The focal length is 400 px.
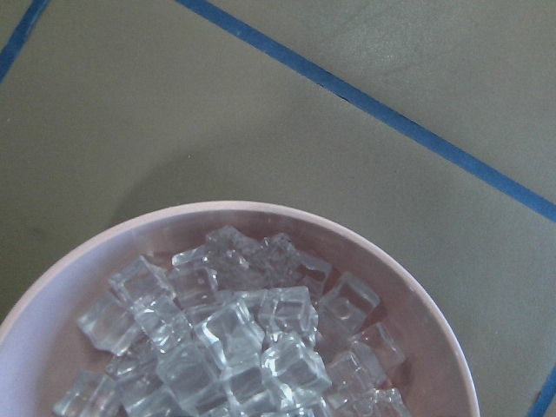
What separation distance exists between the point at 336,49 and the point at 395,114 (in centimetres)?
5.6

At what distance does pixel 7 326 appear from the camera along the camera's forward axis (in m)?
0.150

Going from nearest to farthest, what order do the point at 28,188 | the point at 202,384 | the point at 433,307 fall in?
the point at 433,307 < the point at 202,384 < the point at 28,188

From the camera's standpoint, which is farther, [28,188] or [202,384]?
[28,188]

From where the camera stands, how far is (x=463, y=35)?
0.259 metres

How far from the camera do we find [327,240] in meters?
0.173

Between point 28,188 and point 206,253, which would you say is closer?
point 206,253

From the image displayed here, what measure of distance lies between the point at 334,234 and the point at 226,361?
8.3cm

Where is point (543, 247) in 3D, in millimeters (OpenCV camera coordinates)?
(173, 26, 262)

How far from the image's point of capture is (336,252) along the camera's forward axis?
0.603 ft

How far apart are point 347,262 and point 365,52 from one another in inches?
5.66

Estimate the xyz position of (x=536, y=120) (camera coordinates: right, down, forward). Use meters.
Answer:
(0.168, -0.057, 0.262)

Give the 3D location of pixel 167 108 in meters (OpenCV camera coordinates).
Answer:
(-0.070, -0.062, 0.250)

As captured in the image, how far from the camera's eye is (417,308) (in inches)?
6.60

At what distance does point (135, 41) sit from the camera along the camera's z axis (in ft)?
0.817

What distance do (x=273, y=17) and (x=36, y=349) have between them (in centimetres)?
22.3

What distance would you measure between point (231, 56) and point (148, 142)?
7.5 centimetres

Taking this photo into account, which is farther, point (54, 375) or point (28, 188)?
point (28, 188)

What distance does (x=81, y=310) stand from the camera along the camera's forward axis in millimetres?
194

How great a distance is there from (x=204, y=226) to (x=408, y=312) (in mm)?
99

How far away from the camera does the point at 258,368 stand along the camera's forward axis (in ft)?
0.625

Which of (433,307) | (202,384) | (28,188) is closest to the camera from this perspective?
(433,307)

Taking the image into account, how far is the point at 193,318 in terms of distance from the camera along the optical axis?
19.9cm
